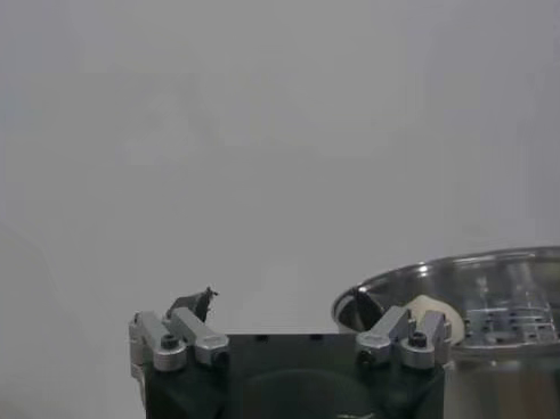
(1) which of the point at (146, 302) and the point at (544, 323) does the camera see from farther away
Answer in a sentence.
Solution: My answer is the point at (146, 302).
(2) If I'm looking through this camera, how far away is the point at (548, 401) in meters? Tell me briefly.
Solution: 0.237m or so.
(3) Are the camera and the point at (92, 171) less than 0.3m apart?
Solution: no
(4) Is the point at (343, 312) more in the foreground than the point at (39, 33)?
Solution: yes
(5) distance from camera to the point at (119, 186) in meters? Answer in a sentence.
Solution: It's 0.654m away.
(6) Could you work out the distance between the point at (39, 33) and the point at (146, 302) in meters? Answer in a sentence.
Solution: They're about 0.505m apart.
